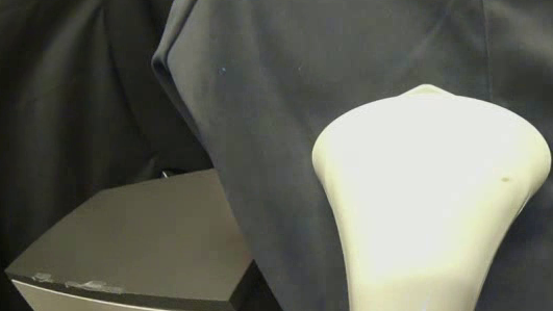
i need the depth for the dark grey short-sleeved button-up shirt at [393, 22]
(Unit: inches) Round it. 6 in
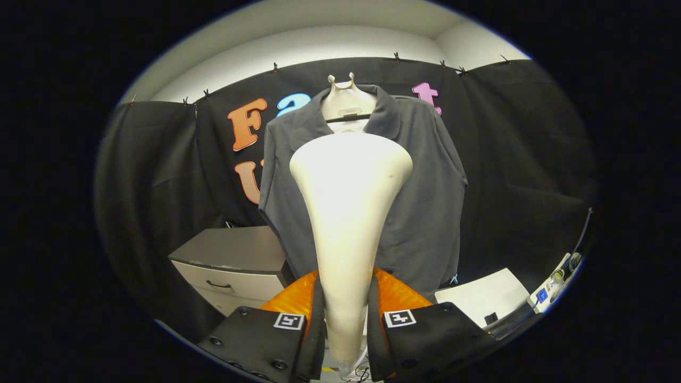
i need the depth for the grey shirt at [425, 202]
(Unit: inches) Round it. 13 in
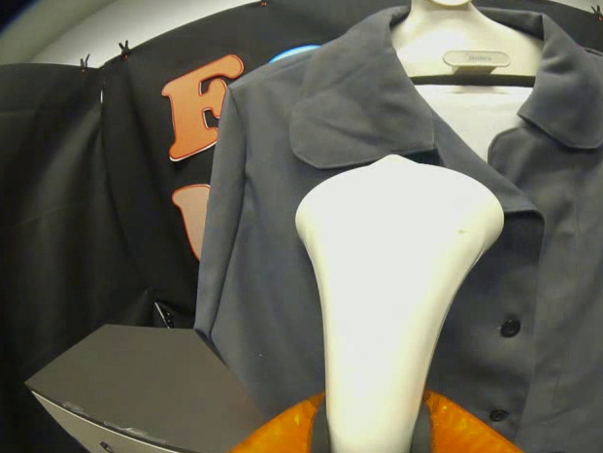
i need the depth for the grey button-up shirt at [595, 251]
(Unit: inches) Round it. 6 in
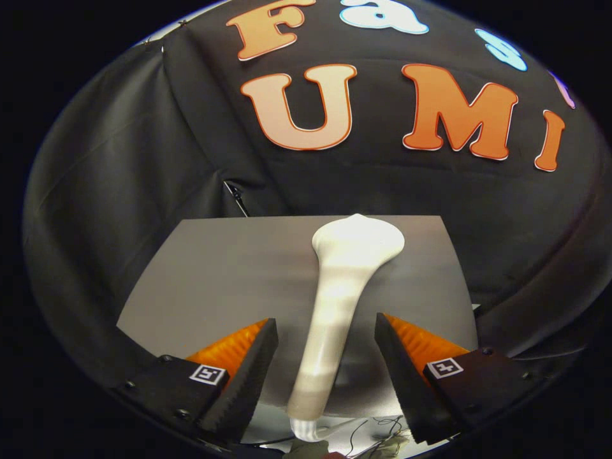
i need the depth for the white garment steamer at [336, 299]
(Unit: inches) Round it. 7 in
